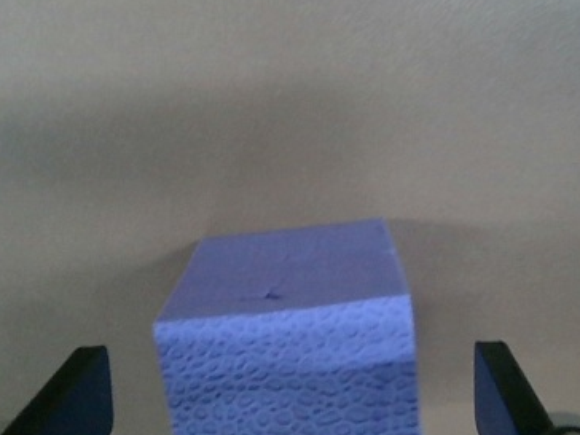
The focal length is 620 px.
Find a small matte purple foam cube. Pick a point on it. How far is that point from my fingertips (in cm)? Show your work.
Where the fingertips would meet: pixel (293, 354), depth ≈ 16.4 cm
Small matte purple foam cube: pixel (286, 333), depth ≈ 14.1 cm
Forward = object depth − fingertip depth = 14.1 − 16.4 = -2.3 cm
Right of the fingertips ≈ 0.0 cm
Down from the fingertips ≈ -1.3 cm
Total distance = √(forward² + right² + down²) = √((-2.3)² + 0.0² + (-1.3)²) = 2.6 cm
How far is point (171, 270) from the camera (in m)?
0.199
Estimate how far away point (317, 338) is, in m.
0.140
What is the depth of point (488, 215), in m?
0.199
